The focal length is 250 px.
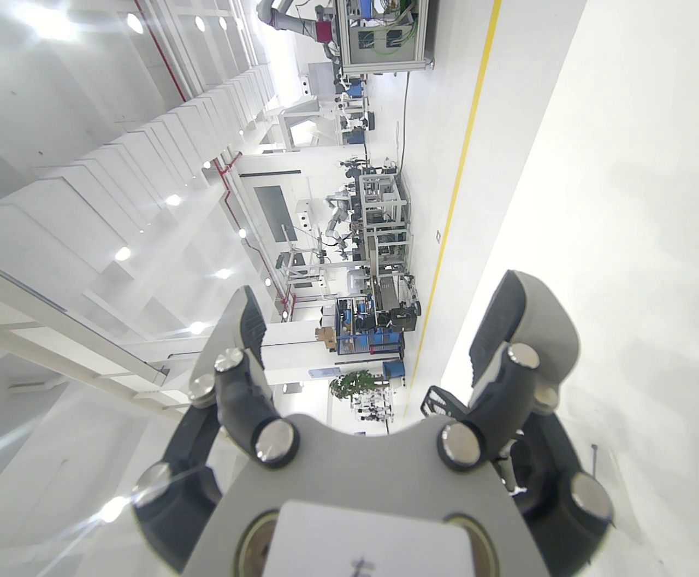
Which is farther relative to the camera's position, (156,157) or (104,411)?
(156,157)

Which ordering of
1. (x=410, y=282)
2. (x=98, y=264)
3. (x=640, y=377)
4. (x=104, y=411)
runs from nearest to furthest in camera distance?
1. (x=640, y=377)
2. (x=410, y=282)
3. (x=104, y=411)
4. (x=98, y=264)

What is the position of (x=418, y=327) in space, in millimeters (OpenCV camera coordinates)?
(851, 1004, 4317)

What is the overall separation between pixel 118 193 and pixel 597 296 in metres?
9.289

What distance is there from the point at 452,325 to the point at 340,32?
306.7 cm

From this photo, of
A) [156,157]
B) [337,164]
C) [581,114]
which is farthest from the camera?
[337,164]

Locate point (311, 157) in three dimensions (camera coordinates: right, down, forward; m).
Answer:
(-2.194, -4.147, 8.912)

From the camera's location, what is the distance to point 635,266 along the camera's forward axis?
0.690ft

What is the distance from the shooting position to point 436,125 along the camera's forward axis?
2.677 meters

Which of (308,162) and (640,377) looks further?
(308,162)

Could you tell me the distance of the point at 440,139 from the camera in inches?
103.26

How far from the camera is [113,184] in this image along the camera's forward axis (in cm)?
618.1

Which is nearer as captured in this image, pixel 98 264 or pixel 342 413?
pixel 98 264

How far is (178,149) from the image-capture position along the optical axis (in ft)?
24.149

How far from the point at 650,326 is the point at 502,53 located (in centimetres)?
196.1

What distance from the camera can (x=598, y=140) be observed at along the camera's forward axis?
234mm

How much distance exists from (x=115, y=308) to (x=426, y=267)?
7691mm

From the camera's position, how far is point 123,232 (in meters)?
6.450

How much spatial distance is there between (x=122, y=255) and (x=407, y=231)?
24.872 feet

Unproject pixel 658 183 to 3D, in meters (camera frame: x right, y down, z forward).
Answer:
(0.224, -0.068, 0.188)

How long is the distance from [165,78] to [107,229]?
507.3 cm

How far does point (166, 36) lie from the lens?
6.811m

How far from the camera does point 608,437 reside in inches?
9.66
